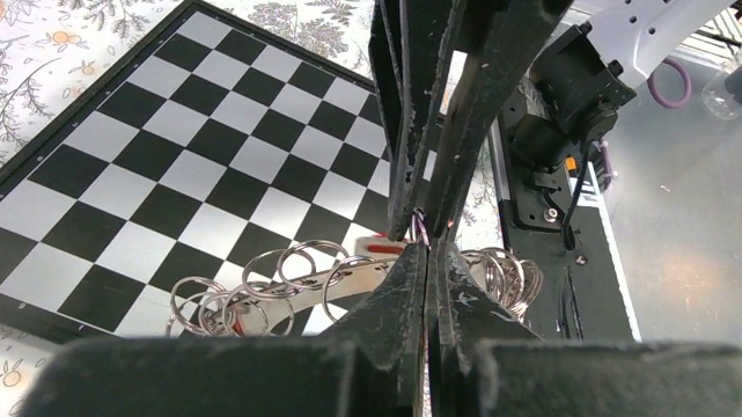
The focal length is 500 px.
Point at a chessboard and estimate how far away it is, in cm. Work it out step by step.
Location: (208, 162)
Edges: (42, 336), (338, 66)
Size in the image = √((338 - 42)² + (336 - 66)²) = 401 px
True size ≈ 31.8 cm
Distance = focal length · true size / size in the image = 500 · 31.8 / 401 = 39.7 cm
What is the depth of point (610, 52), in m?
0.416
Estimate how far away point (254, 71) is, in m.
0.453
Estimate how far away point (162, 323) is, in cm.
32.0
